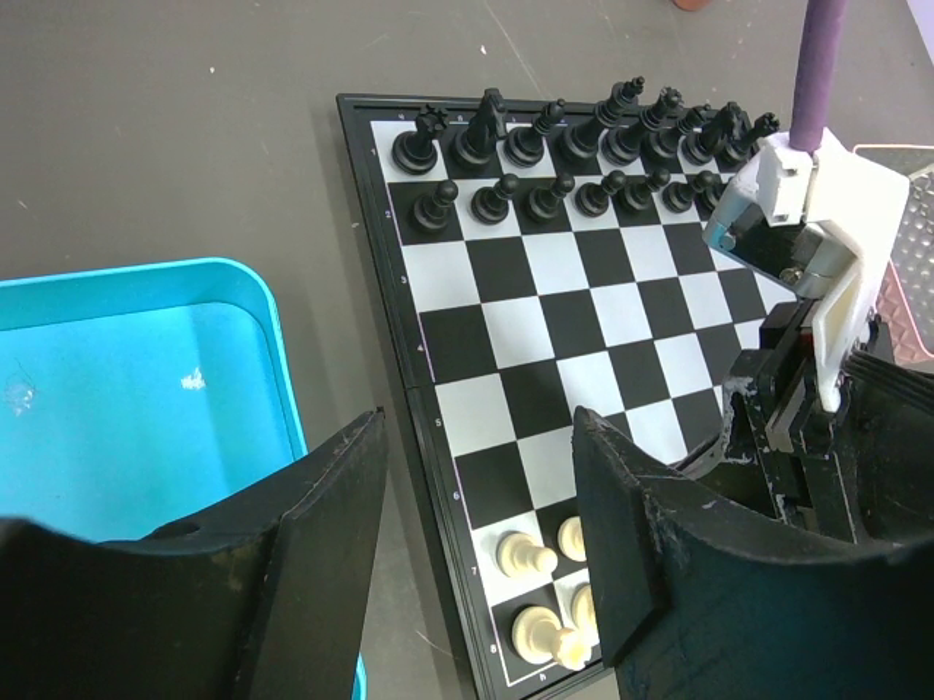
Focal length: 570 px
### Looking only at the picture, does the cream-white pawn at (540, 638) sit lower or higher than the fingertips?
The cream-white pawn at (540, 638) is lower in the picture.

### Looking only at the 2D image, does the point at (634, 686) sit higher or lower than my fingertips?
The point at (634, 686) is lower in the 2D image.

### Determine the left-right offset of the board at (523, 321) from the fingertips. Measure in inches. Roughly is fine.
Estimate: 1 in right.

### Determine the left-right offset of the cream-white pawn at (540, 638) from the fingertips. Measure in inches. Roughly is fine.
Estimate: 1 in right.

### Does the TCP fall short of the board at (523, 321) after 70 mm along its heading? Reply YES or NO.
YES

